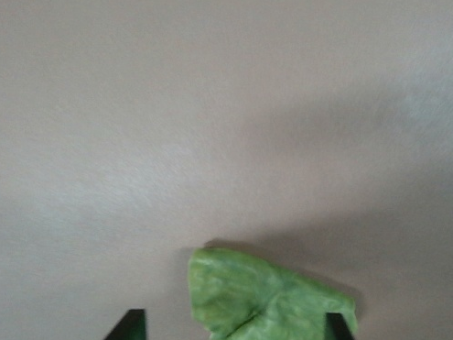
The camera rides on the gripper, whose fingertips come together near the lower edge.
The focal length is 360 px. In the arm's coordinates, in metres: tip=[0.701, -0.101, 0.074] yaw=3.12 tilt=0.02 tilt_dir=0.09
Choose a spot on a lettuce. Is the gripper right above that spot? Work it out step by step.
Lettuce: pixel (268, 326)
Spot straight below the gripper: (243, 294)
Offset right in the picture ≈ 0.015 m
Offset up in the picture ≈ -0.022 m
Picture right, in the arm's axes = (cos(yaw), sin(yaw)) = (cos(3.12), sin(3.12)) = (-1.000, 0.022)
Picture up, in the arm's axes = (-sin(yaw), cos(yaw)) = (-0.022, -1.000)
Move = offset right × picture right + offset up × picture up = 0.015 × (-1.000, 0.022) + (-0.022) × (-0.022, -1.000) = (-0.015, 0.022) m
New position = tip + move = (0.701, -0.101) + (-0.015, 0.022) = (0.686, -0.079) m
Length of the move = √((-0.015)² + 0.022²) = 0.027 m
Lined up (within 0.02 m)? 0.027 ≥ 0.02, so no
